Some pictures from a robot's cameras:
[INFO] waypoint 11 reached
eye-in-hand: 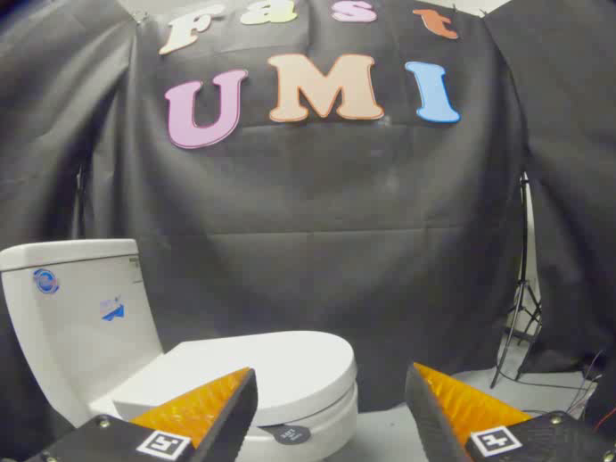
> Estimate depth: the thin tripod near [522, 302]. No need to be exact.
about 100 centimetres
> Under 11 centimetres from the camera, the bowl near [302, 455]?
no
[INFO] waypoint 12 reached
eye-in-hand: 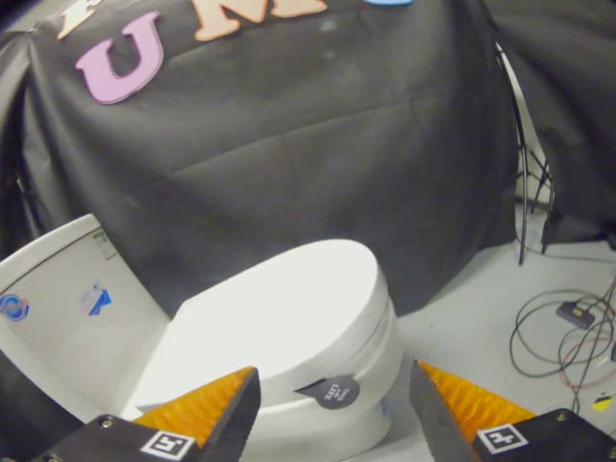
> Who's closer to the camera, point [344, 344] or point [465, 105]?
point [344, 344]
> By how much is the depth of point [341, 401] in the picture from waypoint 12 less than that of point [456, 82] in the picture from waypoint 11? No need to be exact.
69 centimetres
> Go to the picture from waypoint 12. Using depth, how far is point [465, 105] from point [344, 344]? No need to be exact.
about 84 centimetres
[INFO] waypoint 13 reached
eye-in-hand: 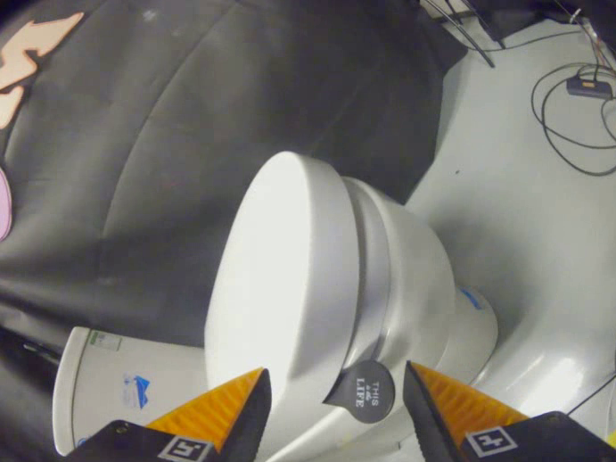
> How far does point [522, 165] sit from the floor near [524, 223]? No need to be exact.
about 17 centimetres
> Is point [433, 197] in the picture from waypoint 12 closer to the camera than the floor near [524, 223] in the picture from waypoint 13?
no
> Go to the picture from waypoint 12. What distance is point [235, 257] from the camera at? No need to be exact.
about 84 centimetres
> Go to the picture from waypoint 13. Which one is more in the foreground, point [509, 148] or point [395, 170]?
point [509, 148]
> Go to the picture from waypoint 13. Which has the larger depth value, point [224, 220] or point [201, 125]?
point [224, 220]
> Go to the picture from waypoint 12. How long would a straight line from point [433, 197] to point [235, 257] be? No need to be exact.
about 62 centimetres
